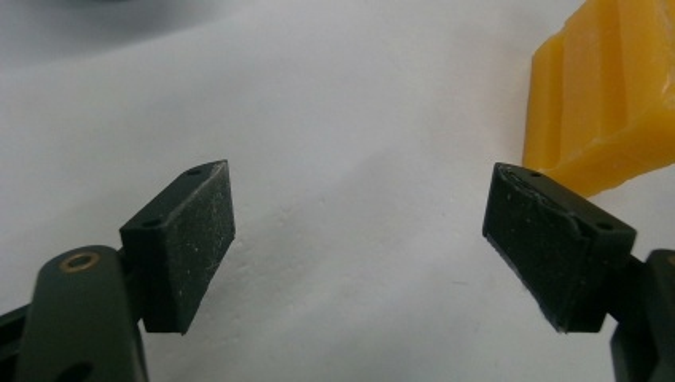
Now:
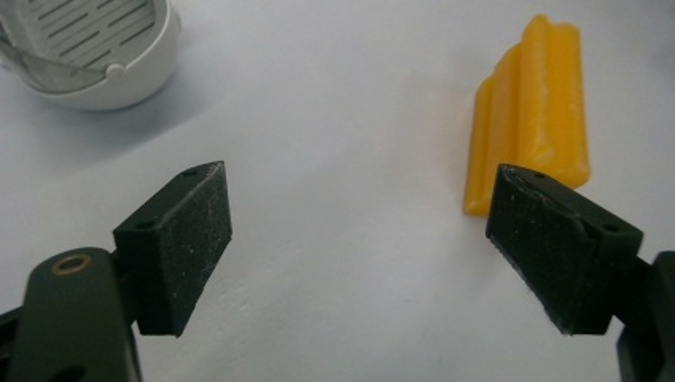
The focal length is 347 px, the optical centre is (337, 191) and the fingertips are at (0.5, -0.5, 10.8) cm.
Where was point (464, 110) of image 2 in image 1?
[520, 72]
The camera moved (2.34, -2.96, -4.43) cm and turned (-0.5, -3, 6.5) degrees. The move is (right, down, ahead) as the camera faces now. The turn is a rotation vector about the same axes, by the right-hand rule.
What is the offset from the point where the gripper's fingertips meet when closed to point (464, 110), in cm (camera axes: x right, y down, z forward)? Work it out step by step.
Match in image 1: (520, 72)
Lens distortion: small
With the camera's turn undone = (520, 72) rotated by (0.5, 3, -6.5) degrees = (529, 43)
Disparity in y = 43 - 110 = -67 px
Pixels from centre = 43 - 191 = -148 px
Depth = (focal length · move down - pixels from centre · move ahead) / disparity = (347 · (-2.96) - (-148) · (-4.43)) / (-67) = (-1027.12 - 655.64) / (-67) = -1682.76 / (-67) = 25.1 cm
Right of the camera = (x - centre x) · depth / focal length = (464 - 337) · 25.1 / 347 = 9.2 cm
Down from the camera = (y - centre y) · depth / focal length = (110 - 191) · 25.1 / 347 = -5.9 cm
Offset = (right, down, depth) - fingertips = (9.2, -5.9, 25.1) - (0.5, -0.5, 10.8) = (8.7, -5.4, 14.3) cm
Would closing now pinch that exact spot? no
